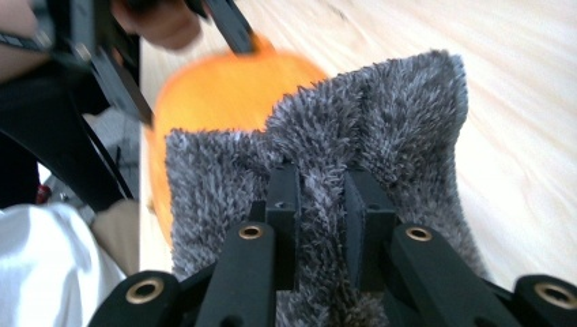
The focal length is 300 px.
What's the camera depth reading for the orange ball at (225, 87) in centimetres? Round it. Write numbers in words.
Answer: Fourteen centimetres
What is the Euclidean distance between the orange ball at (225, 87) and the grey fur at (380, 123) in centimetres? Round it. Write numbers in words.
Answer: Eight centimetres
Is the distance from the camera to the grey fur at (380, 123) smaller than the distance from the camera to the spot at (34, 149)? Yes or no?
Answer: Yes
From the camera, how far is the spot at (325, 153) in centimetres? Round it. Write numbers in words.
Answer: Nine centimetres
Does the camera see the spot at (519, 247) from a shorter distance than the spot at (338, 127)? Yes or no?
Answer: No
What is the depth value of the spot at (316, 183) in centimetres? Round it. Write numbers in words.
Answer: Nine centimetres
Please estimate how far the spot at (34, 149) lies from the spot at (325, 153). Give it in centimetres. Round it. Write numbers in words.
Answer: Forty-eight centimetres
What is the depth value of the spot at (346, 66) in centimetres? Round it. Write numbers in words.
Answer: Thirty centimetres
